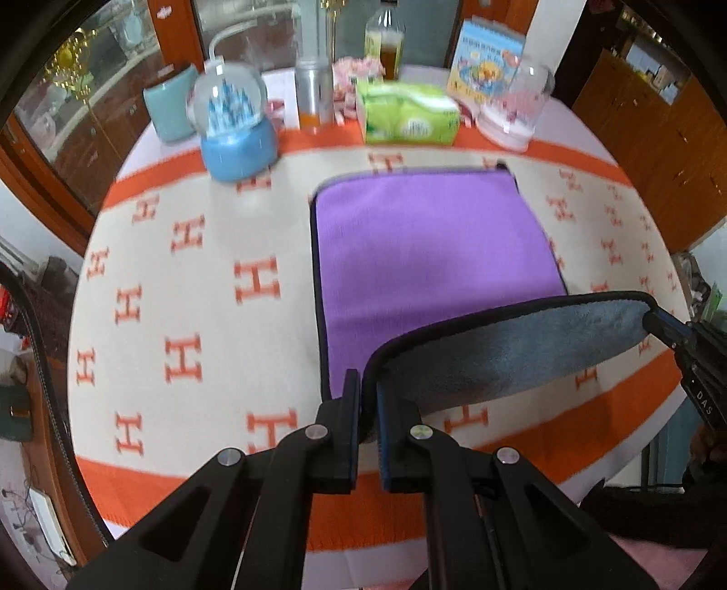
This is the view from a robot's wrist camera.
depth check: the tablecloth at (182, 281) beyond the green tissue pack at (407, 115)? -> Nope.
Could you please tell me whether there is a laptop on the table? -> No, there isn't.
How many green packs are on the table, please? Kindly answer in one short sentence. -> There is one green pack on the table.
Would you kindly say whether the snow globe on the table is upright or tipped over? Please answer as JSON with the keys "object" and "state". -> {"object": "snow globe", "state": "upright"}
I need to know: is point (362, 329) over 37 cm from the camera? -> Nope.
